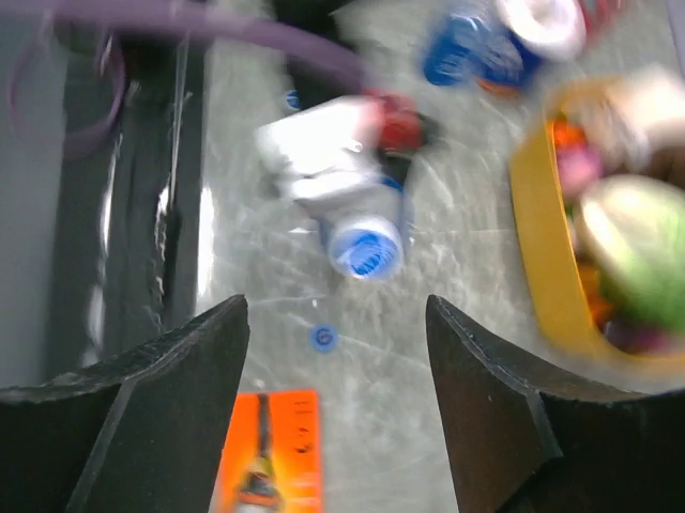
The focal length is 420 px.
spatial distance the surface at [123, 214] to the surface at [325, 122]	15.0in.
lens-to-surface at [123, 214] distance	19.0in.
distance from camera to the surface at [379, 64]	22.6in.
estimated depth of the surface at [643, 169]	17.1in.
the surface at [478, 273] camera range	20.6in.
